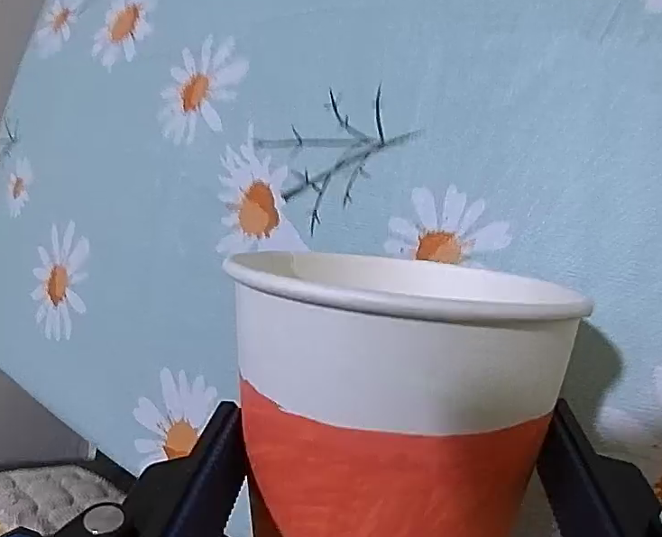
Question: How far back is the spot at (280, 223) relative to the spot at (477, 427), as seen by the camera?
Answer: Roughly 11.7 centimetres

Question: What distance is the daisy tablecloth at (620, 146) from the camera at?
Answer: Roughly 14.0 centimetres

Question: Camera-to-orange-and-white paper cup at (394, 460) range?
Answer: Roughly 8.4 centimetres

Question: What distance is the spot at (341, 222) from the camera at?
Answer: Roughly 18.7 centimetres

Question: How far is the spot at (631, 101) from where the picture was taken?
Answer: Roughly 13.9 centimetres

